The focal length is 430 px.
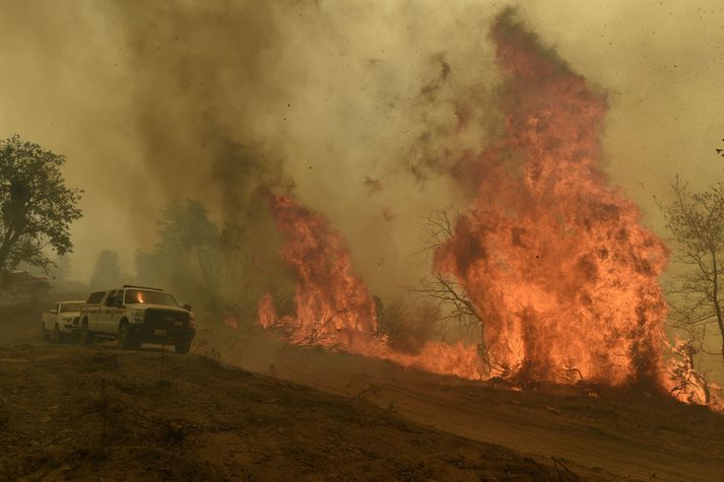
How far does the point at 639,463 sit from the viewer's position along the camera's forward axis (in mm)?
9609

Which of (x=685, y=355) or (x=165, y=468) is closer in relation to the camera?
(x=165, y=468)

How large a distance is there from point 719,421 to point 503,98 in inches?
554

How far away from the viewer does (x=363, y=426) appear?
870cm

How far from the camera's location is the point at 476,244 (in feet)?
60.5

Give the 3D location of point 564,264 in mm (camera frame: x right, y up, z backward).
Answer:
(7809, -903, -16625)

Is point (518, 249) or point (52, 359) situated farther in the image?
point (518, 249)

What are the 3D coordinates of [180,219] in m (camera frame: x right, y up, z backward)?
(-21.55, 2.53, -51.00)

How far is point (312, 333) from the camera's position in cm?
2409

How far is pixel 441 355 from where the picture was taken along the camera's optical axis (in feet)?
68.2

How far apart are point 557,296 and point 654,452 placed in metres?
6.63

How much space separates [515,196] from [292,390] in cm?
1222

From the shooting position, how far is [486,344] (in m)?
19.2

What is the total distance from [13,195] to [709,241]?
135 feet

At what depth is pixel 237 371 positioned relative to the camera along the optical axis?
12828 millimetres

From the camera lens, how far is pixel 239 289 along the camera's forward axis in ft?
134

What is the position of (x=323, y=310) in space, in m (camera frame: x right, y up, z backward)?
(-2.22, -3.98, -24.80)

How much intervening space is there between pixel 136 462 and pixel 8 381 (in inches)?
225

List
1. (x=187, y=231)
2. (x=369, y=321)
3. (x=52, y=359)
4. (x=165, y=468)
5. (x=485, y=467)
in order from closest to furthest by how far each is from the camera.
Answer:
1. (x=165, y=468)
2. (x=485, y=467)
3. (x=52, y=359)
4. (x=369, y=321)
5. (x=187, y=231)

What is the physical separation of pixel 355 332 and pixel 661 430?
15367 millimetres

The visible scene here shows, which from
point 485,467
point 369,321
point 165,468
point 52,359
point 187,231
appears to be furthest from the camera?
point 187,231

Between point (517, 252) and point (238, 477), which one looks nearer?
point (238, 477)

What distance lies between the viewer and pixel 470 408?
1363 cm
